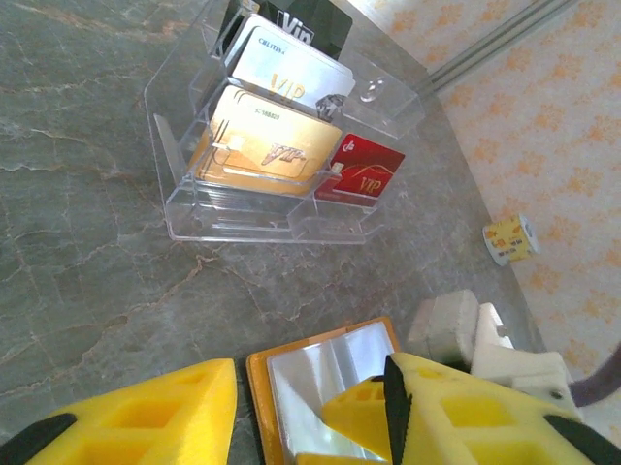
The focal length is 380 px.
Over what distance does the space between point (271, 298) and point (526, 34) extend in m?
0.813

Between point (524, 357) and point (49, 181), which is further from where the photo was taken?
point (49, 181)

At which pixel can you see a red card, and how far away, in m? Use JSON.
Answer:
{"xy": [364, 174], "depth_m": 0.307}

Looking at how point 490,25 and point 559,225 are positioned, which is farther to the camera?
point 490,25

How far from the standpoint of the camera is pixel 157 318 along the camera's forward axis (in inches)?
7.53

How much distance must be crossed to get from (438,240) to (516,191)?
0.367 metres

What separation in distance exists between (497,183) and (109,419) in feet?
2.755

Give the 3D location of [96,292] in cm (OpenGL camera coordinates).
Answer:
(-9.7, -2.7, -17.5)

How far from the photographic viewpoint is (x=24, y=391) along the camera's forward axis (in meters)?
0.143

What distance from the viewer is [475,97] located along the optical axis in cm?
82.1

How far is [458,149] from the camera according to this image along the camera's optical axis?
76.5 centimetres

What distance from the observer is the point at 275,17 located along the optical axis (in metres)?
0.206

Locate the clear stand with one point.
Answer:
(252, 217)

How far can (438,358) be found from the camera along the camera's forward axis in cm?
14.2

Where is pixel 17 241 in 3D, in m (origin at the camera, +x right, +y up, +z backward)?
(-0.122, -0.004, -0.160)

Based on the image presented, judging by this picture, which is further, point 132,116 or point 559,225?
point 559,225

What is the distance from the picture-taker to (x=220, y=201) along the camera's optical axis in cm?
25.2

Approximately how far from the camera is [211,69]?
0.194m

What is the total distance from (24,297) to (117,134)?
10.4 cm
